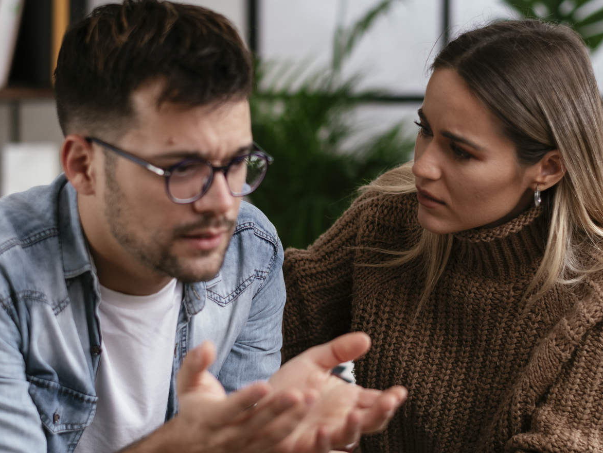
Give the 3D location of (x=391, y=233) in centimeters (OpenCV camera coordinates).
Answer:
(15, 1, 166)

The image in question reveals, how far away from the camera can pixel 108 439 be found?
1.27 m

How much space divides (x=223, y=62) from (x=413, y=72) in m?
2.24

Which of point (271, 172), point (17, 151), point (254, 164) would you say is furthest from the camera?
point (17, 151)

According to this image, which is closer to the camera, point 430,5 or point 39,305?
point 39,305

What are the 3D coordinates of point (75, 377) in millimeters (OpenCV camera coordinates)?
(-272, 181, 1211)

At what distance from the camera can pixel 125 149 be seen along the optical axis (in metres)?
1.13

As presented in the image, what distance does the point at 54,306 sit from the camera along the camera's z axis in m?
1.19

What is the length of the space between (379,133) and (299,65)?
357 mm

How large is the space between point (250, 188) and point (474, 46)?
0.48m

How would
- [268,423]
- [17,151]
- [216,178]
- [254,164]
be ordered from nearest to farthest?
1. [268,423]
2. [216,178]
3. [254,164]
4. [17,151]

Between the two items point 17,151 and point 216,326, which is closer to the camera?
point 216,326

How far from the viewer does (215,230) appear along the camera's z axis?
1146 millimetres

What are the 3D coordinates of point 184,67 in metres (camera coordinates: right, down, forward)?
(-0.13, -0.18, 1.12)

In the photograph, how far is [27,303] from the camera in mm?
1171

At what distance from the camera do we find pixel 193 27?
115 cm

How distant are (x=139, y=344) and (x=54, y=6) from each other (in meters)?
1.92

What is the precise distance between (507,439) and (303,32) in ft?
7.16

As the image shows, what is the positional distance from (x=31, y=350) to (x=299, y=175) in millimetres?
1493

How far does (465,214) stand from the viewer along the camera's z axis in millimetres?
1478

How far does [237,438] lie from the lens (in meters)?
0.97

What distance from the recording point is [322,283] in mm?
1676

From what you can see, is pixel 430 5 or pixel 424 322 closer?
pixel 424 322
